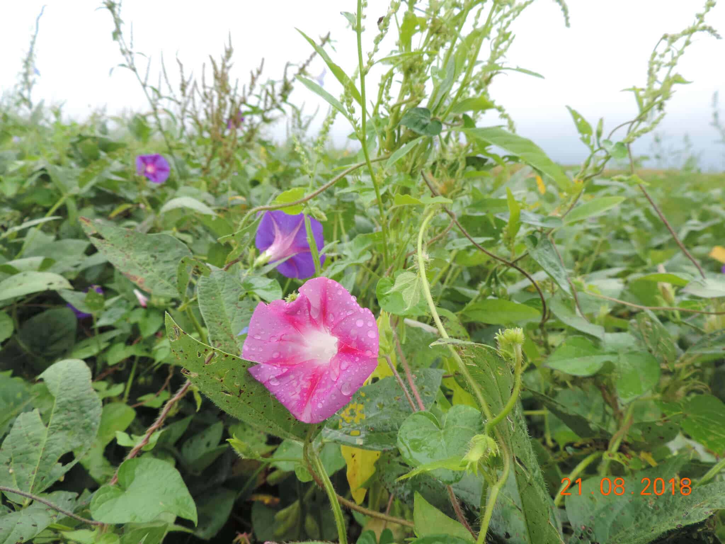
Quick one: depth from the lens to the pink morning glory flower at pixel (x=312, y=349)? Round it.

18 centimetres

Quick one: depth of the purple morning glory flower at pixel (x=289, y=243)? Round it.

28 centimetres

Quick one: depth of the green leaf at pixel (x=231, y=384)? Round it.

17 centimetres

